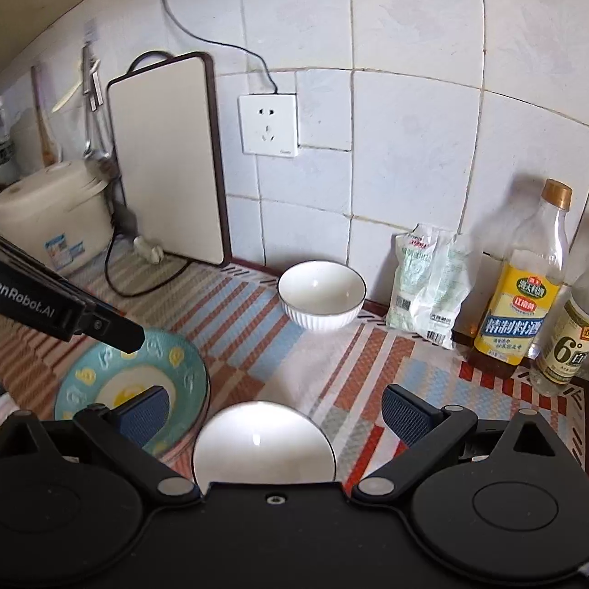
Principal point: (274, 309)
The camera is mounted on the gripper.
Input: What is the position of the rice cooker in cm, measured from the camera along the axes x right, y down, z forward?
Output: (-42.2, -18.9, 52.9)
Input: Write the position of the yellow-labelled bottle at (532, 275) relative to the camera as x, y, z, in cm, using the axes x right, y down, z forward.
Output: (27.4, -4.0, 28.4)
